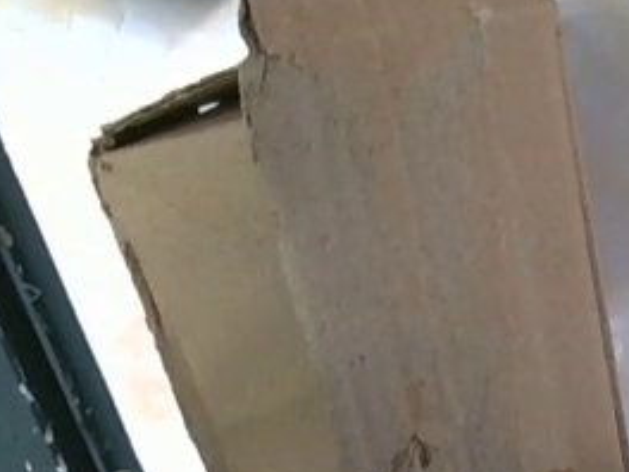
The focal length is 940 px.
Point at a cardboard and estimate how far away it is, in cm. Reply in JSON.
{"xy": [349, 220], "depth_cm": 8.9}
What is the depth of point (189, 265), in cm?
13.0
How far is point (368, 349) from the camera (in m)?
0.092
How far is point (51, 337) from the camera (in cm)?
24.7
